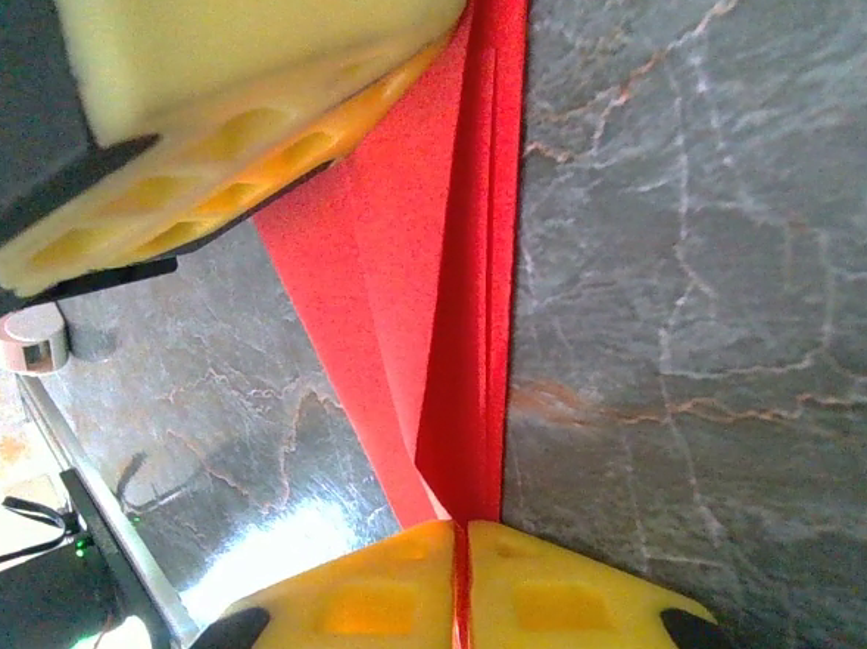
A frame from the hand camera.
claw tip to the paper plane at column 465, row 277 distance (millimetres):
45
